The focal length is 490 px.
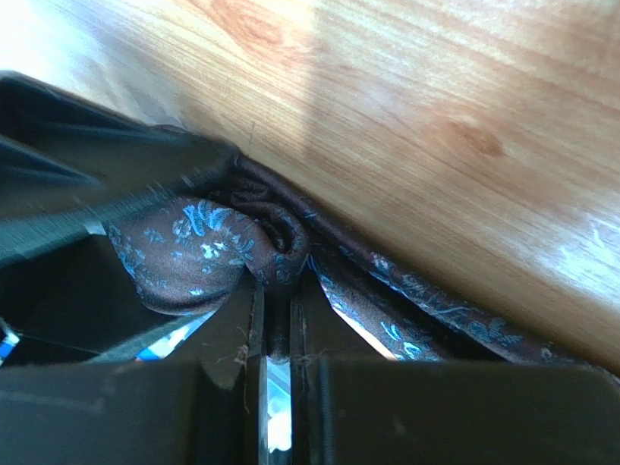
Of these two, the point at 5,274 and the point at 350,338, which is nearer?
the point at 350,338

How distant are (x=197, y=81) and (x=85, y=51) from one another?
6.4 centimetres

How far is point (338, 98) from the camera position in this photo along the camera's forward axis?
0.10 metres

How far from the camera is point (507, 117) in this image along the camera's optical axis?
0.242 ft

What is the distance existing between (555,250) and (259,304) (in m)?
0.06

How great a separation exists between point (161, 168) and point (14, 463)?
11.3 cm

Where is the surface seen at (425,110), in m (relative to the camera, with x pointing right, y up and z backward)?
(0.019, 0.021, -0.083)

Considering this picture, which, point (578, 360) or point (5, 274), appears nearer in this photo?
point (578, 360)

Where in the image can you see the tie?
(182, 243)

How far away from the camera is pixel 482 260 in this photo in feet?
0.35

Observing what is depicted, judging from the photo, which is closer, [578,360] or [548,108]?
[548,108]

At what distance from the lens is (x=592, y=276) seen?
3.45 inches

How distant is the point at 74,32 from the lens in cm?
15.8

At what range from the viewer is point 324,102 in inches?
3.91

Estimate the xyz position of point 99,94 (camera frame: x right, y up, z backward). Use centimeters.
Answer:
(-8.4, 5.5, -18.9)

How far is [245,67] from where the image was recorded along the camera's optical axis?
10.8cm

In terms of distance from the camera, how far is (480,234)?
9.9cm
